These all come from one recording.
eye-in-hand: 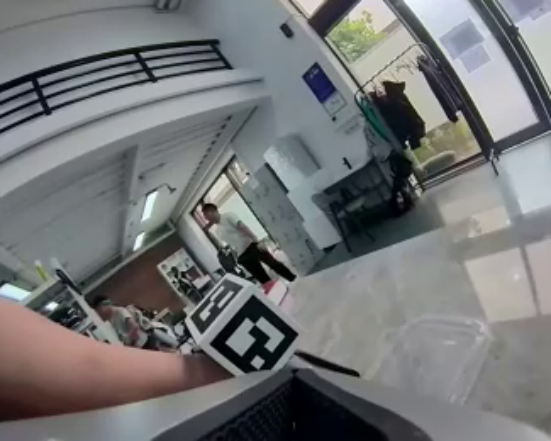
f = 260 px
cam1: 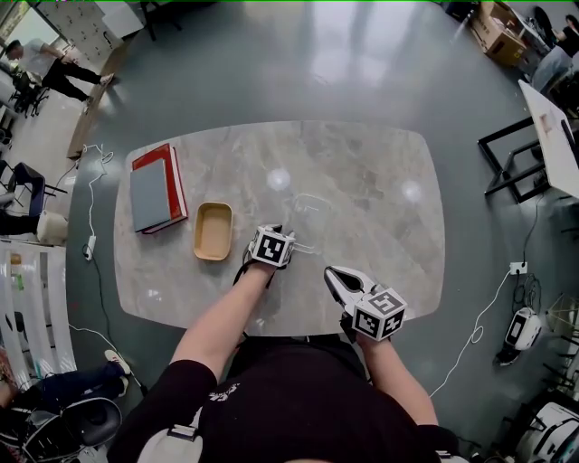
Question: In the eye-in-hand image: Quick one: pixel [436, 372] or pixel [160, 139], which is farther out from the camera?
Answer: Pixel [160, 139].

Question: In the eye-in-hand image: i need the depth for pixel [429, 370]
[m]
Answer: Approx. 0.22 m.

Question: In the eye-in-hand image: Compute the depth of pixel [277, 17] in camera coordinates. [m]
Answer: Approx. 2.91 m.

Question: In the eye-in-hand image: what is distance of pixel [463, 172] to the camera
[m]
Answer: Approx. 2.58 m.

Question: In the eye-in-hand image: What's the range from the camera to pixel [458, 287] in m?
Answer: Approx. 0.29 m.

